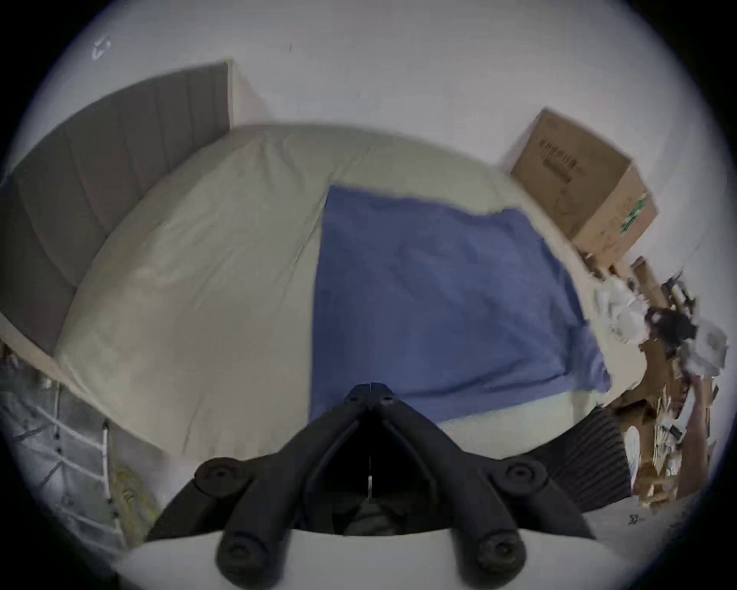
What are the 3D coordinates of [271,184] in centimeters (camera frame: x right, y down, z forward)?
(-21.4, -24.6, 41.3)

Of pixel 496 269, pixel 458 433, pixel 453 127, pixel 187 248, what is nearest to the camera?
pixel 458 433

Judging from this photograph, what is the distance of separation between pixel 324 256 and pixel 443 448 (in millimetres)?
295

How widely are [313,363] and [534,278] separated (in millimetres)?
480

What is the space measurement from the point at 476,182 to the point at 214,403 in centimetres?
92.0

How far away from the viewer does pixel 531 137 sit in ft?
2.46

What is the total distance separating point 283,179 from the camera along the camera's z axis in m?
0.43

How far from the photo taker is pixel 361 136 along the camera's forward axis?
0.73 meters

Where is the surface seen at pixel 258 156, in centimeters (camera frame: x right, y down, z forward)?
(-32.3, -40.7, 50.2)

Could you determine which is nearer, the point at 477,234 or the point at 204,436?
the point at 204,436

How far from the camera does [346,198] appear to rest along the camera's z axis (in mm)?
417

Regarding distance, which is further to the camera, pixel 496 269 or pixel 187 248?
pixel 496 269

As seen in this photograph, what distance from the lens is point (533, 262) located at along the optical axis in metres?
0.44

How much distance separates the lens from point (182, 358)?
0.19 meters

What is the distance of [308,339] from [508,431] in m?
0.29

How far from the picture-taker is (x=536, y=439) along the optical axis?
0.684 feet

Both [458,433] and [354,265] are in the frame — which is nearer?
[458,433]

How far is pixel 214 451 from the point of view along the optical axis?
0.491 feet

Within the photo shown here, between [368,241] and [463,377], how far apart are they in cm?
24.9

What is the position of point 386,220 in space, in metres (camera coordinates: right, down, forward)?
(0.033, -0.142, 0.394)

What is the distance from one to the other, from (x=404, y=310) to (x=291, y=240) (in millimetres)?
205

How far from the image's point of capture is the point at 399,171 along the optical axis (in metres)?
0.55

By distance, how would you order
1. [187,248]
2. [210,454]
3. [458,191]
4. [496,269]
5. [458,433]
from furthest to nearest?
[458,191]
[496,269]
[187,248]
[458,433]
[210,454]
